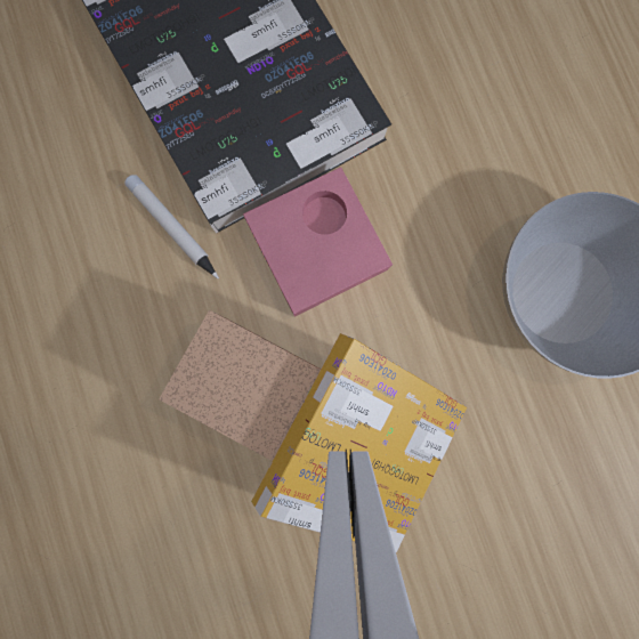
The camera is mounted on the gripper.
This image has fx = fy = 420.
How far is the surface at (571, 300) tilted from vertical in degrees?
90
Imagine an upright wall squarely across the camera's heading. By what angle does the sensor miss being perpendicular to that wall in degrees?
5
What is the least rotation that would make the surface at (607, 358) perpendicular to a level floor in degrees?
32
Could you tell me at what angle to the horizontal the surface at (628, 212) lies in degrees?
72
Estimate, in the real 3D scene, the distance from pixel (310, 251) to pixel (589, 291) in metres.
0.219
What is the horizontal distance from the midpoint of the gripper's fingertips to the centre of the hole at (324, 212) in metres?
0.148
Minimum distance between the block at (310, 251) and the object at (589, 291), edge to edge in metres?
0.076
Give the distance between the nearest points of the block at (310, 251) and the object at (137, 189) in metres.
0.037
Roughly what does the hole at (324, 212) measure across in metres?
0.033
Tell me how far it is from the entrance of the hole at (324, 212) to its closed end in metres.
0.013
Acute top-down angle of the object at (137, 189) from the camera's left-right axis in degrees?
48
